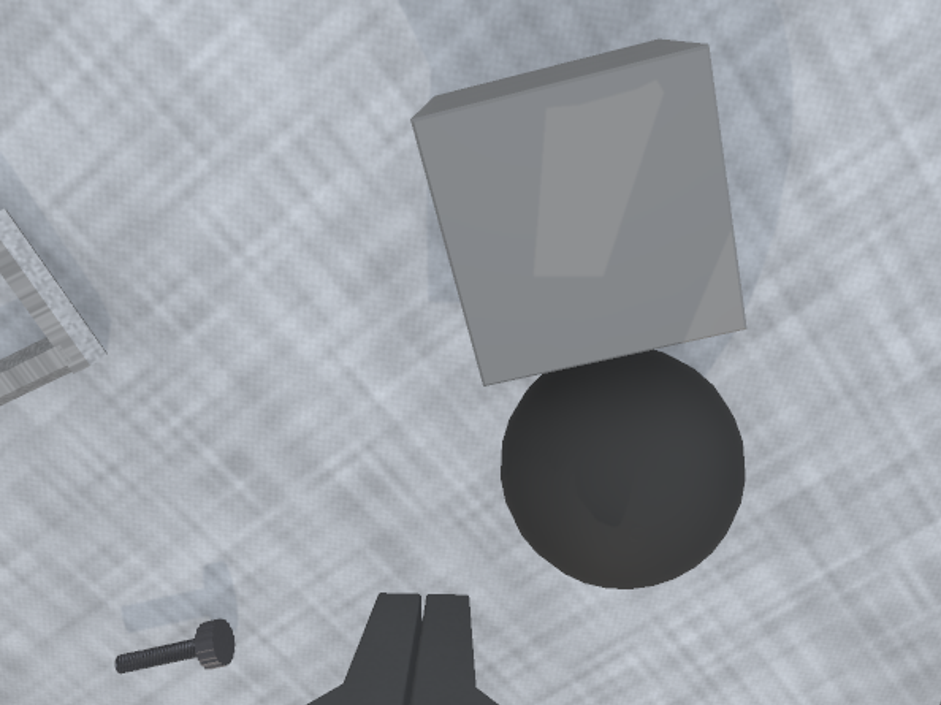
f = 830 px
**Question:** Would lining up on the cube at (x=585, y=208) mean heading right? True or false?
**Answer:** True.

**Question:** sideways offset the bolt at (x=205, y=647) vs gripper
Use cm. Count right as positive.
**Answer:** -4.7

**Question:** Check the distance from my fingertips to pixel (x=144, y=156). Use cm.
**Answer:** 9.1

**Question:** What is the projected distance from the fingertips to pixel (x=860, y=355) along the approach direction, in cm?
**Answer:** 3.3

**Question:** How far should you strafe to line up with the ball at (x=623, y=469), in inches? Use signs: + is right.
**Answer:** 1.2

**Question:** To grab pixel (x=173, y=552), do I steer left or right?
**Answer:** left

